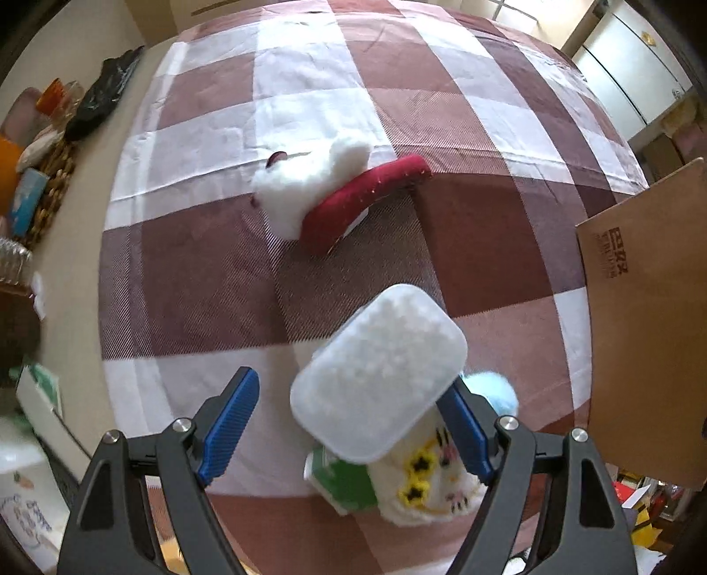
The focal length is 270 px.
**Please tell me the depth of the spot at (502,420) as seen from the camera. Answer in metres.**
Roughly 0.073 metres from the viewpoint.

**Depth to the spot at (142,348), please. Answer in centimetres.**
Roughly 15.6 centimetres from the viewpoint.

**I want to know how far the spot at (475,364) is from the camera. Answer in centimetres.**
It's 16.8 centimetres away.

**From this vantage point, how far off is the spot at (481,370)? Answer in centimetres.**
16.7 centimetres.

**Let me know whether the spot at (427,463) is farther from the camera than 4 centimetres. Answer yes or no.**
Yes.

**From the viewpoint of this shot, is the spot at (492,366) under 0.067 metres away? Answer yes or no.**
No.

